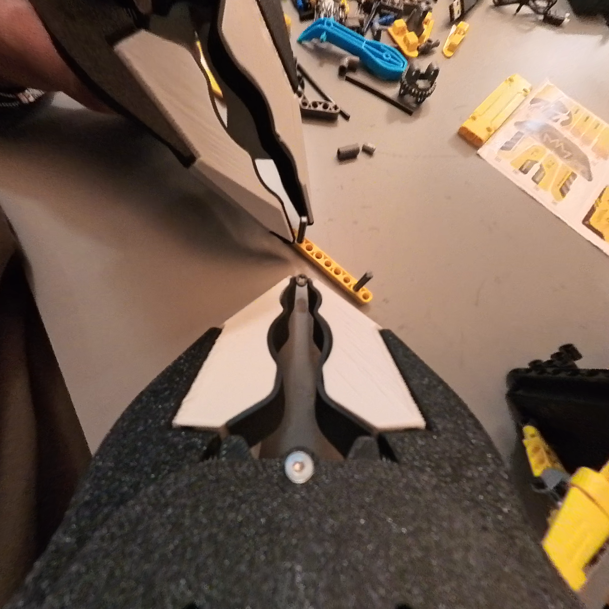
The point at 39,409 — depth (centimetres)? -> approximately 13.5 centimetres
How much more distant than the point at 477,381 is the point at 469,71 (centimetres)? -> approximately 7.2 centimetres
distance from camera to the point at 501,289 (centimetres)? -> approximately 18.3 centimetres
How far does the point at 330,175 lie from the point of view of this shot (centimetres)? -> approximately 19.3 centimetres
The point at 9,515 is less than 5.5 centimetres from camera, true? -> no
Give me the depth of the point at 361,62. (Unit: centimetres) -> approximately 22.6 centimetres
